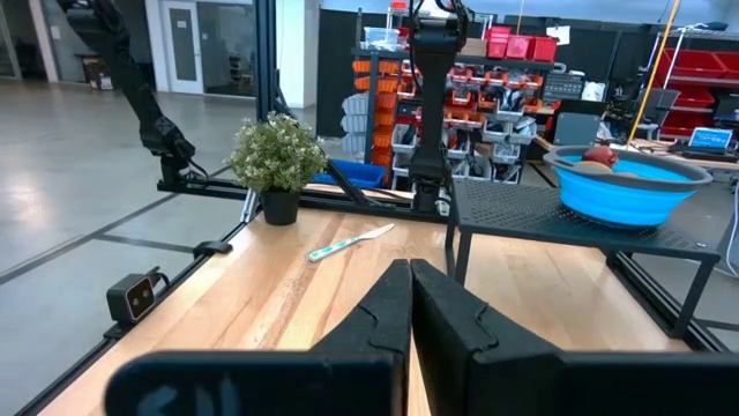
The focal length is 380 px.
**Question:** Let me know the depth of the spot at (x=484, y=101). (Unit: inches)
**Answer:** 90.9 in

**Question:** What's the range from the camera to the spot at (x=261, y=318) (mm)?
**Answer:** 495 mm

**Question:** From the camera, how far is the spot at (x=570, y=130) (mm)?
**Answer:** 2217 mm

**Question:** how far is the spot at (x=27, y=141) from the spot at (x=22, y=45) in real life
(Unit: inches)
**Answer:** 93.6 in

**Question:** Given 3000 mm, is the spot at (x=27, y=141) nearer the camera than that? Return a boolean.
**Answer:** False

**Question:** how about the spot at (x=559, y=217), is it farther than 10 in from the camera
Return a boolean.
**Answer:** True

